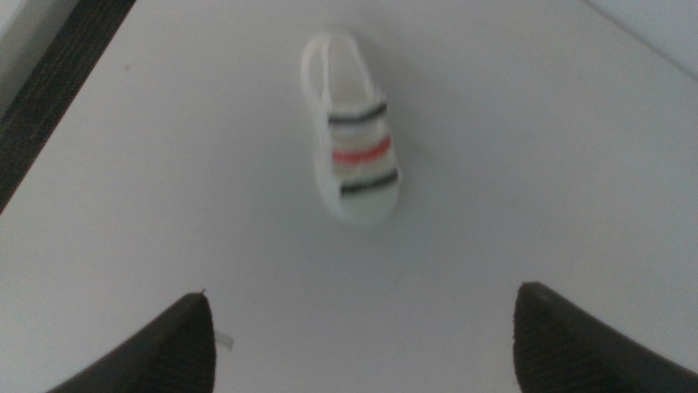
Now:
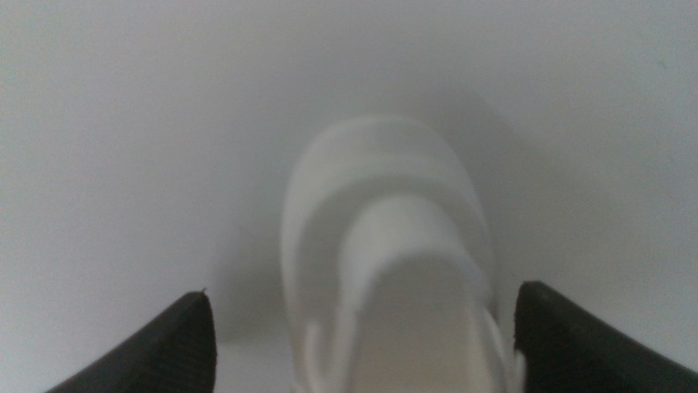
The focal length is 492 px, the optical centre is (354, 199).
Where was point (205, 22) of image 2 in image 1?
[265, 27]
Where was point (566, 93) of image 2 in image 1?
[399, 36]
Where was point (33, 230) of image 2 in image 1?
[208, 111]
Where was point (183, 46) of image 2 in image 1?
[258, 36]
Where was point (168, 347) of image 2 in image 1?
on the gripper
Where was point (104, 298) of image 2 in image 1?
[237, 136]
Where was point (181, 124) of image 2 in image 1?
[260, 64]
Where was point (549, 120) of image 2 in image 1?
[395, 47]
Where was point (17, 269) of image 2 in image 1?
[202, 127]
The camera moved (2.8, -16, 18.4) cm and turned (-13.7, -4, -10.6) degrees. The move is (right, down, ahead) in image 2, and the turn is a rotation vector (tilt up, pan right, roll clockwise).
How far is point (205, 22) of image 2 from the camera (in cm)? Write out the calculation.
Match in image 1: (265, 27)
Lens distortion: small
Without the rotation = (265, 27) rotated by (13.7, 4, 10.6) degrees = (340, -130)
Shift in y = -130 − 22 = -152 px
Pixels from centre = -130 − 199 = -329 px
Depth = (focal length × move down − pixels from centre × move ahead) / shift = (492 × (-16) − (-329) × 18.4) / (-152) = (-7872 − (-6053.6)) / (-152) = -1818.4 / (-152) = 12.0 cm
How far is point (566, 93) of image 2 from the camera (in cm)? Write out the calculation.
Match in image 1: (399, 36)
Lens distortion: small
Without the rotation = (399, 36) rotated by (13.7, 4, 10.6) degrees = (486, -94)
Shift in y = -94 − 93 = -187 px
Pixels from centre = -94 − 199 = -293 px
Depth = (focal length × move down − pixels from centre × move ahead) / shift = (492 × (-16) − (-293) × 18.4) / (-187) = (-7872 − (-5391.2)) / (-187) = -2480.8 / (-187) = 13.3 cm
